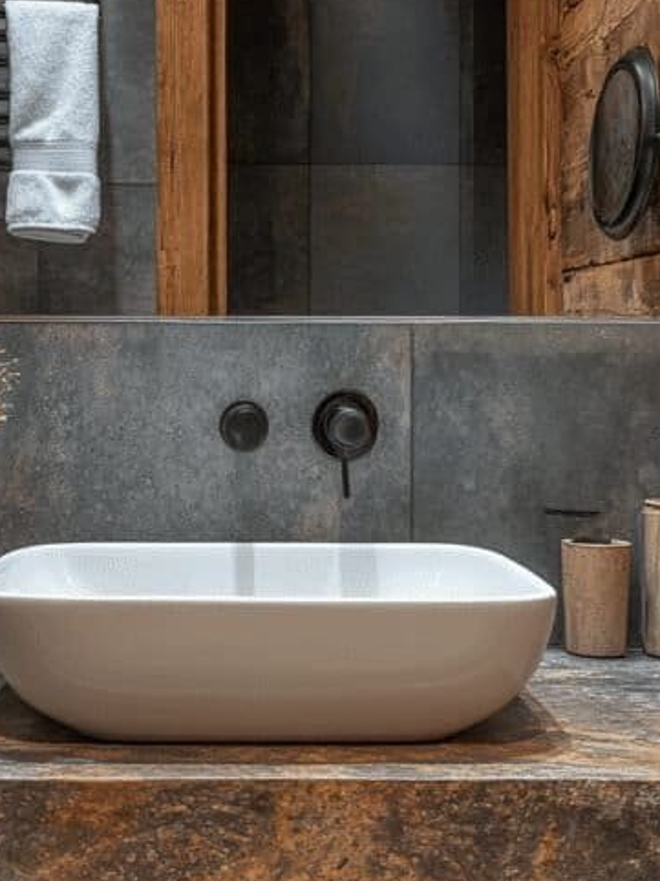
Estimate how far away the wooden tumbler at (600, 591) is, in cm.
173.3
